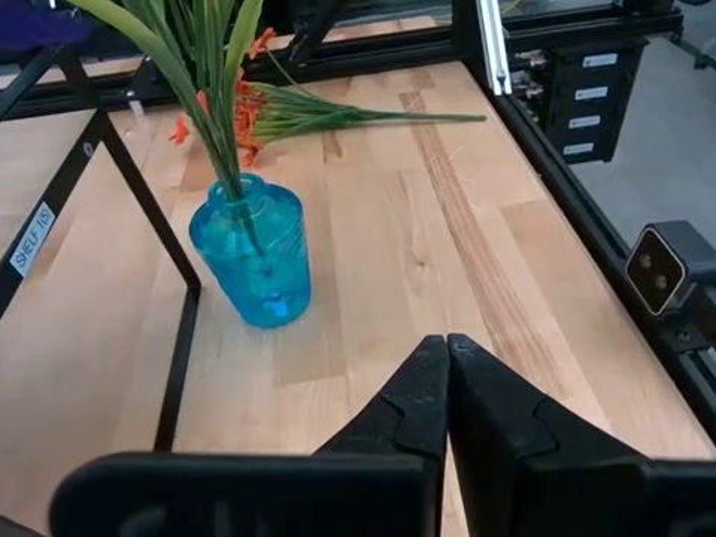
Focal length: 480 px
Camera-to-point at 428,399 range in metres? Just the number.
0.072
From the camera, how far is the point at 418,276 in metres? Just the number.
0.361
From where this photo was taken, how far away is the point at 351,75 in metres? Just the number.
0.628
